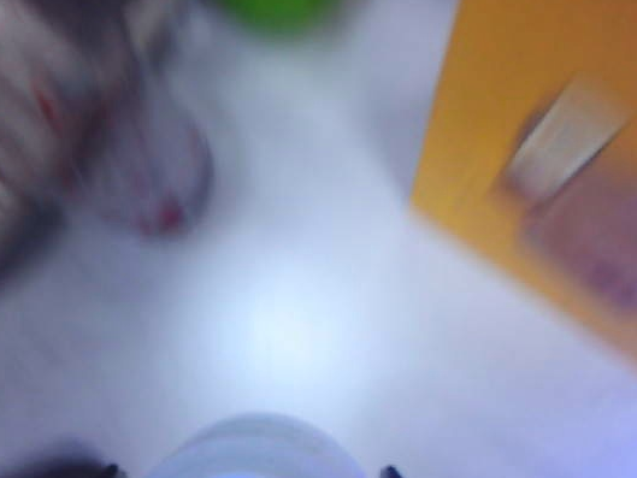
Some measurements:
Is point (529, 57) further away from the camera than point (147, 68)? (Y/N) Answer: N
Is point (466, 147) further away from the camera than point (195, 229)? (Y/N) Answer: N
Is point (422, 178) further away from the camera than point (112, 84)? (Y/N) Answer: N
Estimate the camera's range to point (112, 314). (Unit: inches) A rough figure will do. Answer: Maybe 12 inches.
